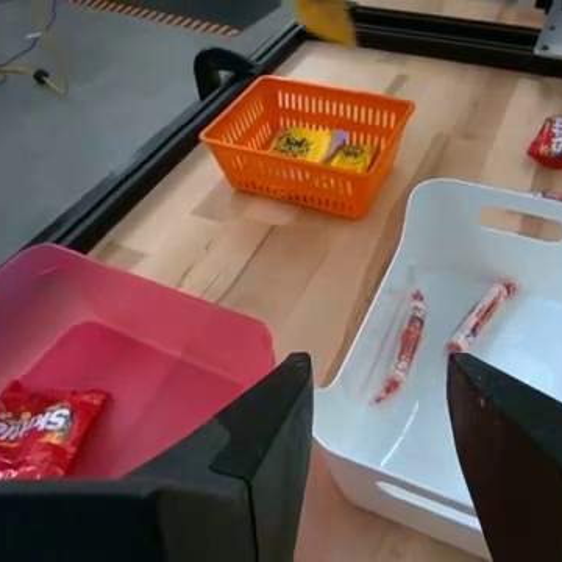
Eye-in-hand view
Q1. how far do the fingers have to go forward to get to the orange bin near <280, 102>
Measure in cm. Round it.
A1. 42 centimetres

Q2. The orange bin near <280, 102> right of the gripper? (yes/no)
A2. no

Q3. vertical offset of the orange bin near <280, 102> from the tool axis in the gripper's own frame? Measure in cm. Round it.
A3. 6 centimetres up

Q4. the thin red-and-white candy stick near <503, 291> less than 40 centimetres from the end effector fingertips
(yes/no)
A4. yes

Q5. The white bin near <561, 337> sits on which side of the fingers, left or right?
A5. right

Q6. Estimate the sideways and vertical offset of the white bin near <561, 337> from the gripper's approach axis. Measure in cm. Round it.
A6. 14 centimetres to the right and 9 centimetres down

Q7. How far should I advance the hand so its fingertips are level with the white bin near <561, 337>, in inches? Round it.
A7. 8 inches

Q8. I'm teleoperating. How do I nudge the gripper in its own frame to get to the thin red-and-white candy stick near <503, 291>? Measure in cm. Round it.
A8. 11 centimetres to the right, 7 centimetres down and 23 centimetres forward

